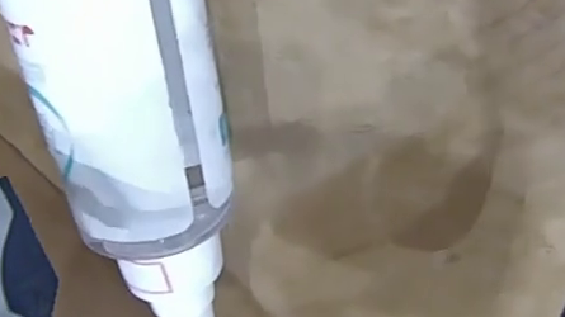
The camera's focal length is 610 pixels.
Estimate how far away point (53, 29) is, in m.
0.116
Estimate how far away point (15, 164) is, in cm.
17.0
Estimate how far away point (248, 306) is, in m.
0.197
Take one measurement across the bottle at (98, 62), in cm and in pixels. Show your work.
Real size ≈ 3.9 cm
Edges: (26, 85), (208, 28)
Size in the image = √((208 − 26)² + (85 − 28)²) = 191 px
